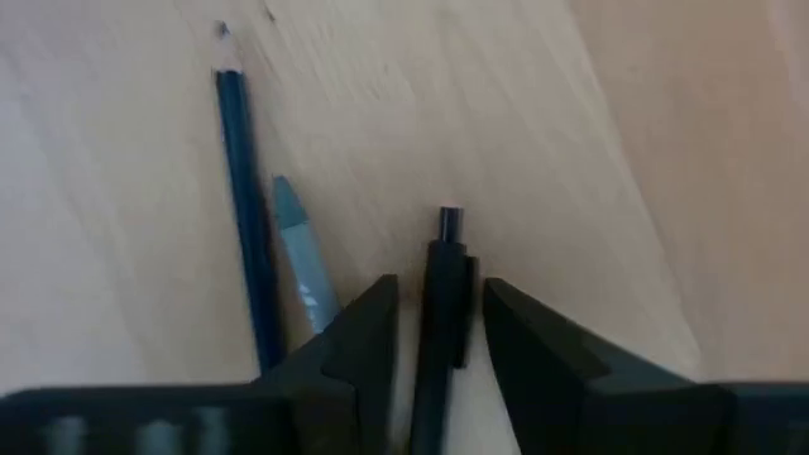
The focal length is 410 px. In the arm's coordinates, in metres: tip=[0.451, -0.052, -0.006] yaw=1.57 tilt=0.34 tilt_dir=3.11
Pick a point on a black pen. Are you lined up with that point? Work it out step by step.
Black pen: pixel (443, 285)
Spot straight below the gripper: (441, 296)
Offset right in the image ≈ -0.001 m
Offset up in the image ≈ 0.004 m
Image right, in the arm's axes = (cos(yaw), sin(yaw)) = (cos(1.57), sin(1.57)) = (0.001, 1.000)
Image up, in the arm's axes = (-sin(yaw), cos(yaw)) = (-1.000, 0.001)
Move = offset right × image right + offset up × image up = -0.001 × (0.001, 1.000) + 0.004 × (-1.000, 0.001) = (-0.004, -0.001) m
Goal = tip + move = (0.451, -0.052) + (-0.004, -0.001) = (0.447, -0.053) m
Distance to move = √((-0.004)² + (-0.001)²) = 0.004 m
Lined up (within 0.02 m)? 0.004 < 0.02, so yes
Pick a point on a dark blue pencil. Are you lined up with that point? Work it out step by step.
Dark blue pencil: pixel (243, 190)
Spot straight below the gripper: (441, 296)
Offset right in the image ≈ -0.051 m
Offset up in the image ≈ 0.028 m
Image right, in the arm's axes = (cos(yaw), sin(yaw)) = (cos(1.57), sin(1.57)) = (0.001, 1.000)
Image up, in the arm's axes = (-sin(yaw), cos(yaw)) = (-1.000, 0.001)
Move = offset right × image right + offset up × image up = -0.051 × (0.001, 1.000) + 0.028 × (-1.000, 0.001) = (-0.028, -0.051) m
Goal = tip + move = (0.451, -0.052) + (-0.028, -0.051) = (0.423, -0.103) m
Distance to move = √((-0.028)² + (-0.051)²) = 0.058 m
Lined up (within 0.02 m)? 0.058 ≥ 0.02, so no
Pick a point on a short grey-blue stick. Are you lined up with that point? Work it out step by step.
Short grey-blue stick: pixel (298, 259)
Spot straight below the gripper: (441, 296)
Offset right in the image ≈ -0.037 m
Offset up in the image ≈ 0.010 m
Image right, in the arm's axes = (cos(yaw), sin(yaw)) = (cos(1.57), sin(1.57)) = (0.001, 1.000)
Image up, in the arm's axes = (-sin(yaw), cos(yaw)) = (-1.000, 0.001)
Move = offset right × image right + offset up × image up = -0.037 × (0.001, 1.000) + 0.010 × (-1.000, 0.001) = (-0.010, -0.037) m
Goal = tip + move = (0.451, -0.052) + (-0.010, -0.037) = (0.441, -0.089) m
Distance to move = √((-0.010)² + (-0.037)²) = 0.038 m
Lined up (within 0.02 m)? 0.038 ≥ 0.02, so no
